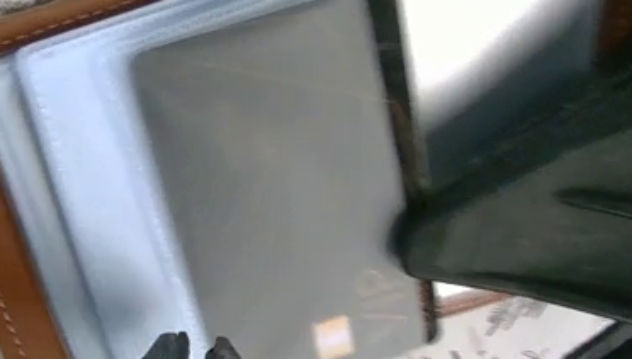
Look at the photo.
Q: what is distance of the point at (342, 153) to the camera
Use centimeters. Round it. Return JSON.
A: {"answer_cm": 15}
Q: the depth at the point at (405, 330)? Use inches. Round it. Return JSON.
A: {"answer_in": 7}
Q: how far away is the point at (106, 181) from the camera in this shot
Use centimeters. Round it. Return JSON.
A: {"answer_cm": 14}
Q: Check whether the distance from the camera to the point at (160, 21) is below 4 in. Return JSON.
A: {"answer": false}
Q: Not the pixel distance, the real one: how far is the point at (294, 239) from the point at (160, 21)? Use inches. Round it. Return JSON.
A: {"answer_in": 2}
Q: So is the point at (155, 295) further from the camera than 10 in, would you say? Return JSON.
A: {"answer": false}
